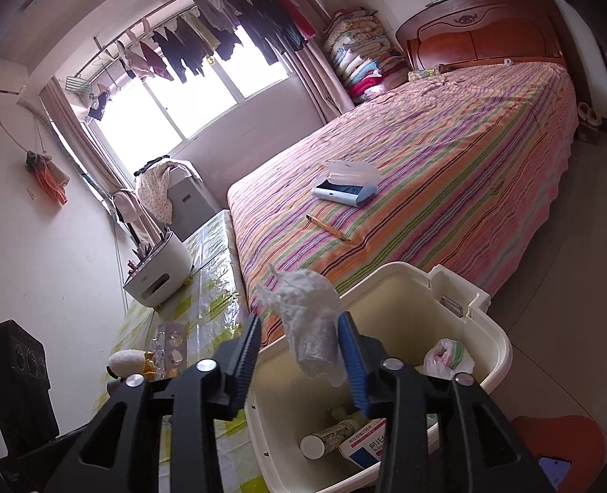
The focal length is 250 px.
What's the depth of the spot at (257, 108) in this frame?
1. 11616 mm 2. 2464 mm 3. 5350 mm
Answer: 2.
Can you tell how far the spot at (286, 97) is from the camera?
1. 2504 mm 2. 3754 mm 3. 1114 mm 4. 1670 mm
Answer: 1.
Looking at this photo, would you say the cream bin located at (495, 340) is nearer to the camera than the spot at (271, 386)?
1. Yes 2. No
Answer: 1.
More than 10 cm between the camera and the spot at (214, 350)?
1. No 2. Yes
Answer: 2.
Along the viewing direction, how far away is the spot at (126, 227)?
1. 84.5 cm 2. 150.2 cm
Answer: 2.
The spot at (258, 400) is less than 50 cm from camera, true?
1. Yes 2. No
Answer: 1.
